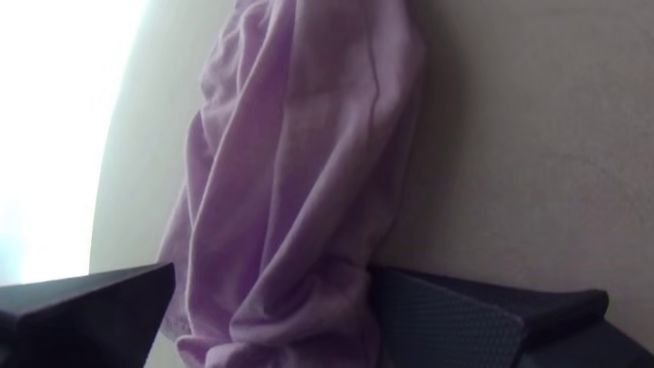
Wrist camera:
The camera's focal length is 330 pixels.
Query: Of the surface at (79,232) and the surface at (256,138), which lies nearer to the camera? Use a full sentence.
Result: Of the surface at (79,232) and the surface at (256,138), nearest the camera position is the surface at (256,138).
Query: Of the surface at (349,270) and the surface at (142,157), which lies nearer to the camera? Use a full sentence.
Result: Of the surface at (349,270) and the surface at (142,157), nearest the camera position is the surface at (349,270).
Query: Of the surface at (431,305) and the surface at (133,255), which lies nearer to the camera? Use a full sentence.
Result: Of the surface at (431,305) and the surface at (133,255), nearest the camera position is the surface at (431,305).
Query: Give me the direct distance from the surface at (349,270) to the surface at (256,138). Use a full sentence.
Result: The surface at (349,270) and the surface at (256,138) sit about 5.7 cm from each other.
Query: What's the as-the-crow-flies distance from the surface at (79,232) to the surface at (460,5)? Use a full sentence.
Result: The distance of the surface at (79,232) from the surface at (460,5) is about 66.2 cm.
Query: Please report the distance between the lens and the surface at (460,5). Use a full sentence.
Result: The z-distance from the camera to the surface at (460,5) is 10.8 cm.
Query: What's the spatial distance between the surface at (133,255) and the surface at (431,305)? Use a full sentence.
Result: The surface at (431,305) lies at a distance from the surface at (133,255) of about 27.8 cm.
